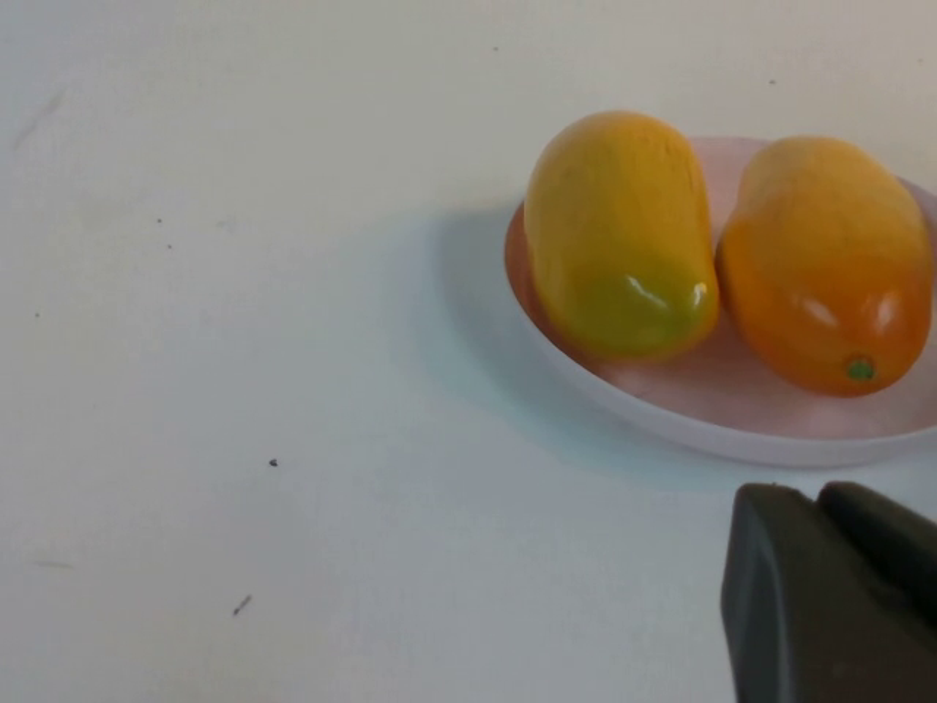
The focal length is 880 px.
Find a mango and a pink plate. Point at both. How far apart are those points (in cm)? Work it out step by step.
Mango: pixel (617, 205), depth ≈ 28.6 cm
Pink plate: pixel (713, 402), depth ≈ 29.4 cm
Offset in the image plane ≈ 7.2 cm
Depth offset = 29.4 - 28.6 = 0.8 cm
Total distance = sqrt(offset in the image plane^2 + depth offset^2) = sqrt(7.2^2 + 0.8^2) = 7.2 cm
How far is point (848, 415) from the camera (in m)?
0.29
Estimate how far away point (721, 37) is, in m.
0.51
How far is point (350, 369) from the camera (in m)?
0.32
